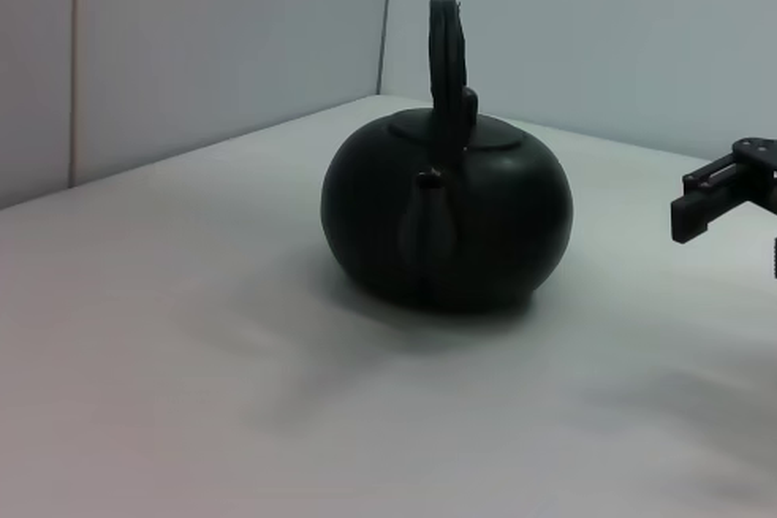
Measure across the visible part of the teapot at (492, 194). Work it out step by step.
Real span ≈ 12.1 cm
Edges: (372, 120), (568, 241)
Span in the image = √((568 - 372)² + (241 - 120)²) = 230 px
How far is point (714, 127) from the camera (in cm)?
86.2
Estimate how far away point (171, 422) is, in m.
0.375
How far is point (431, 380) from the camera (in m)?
0.425
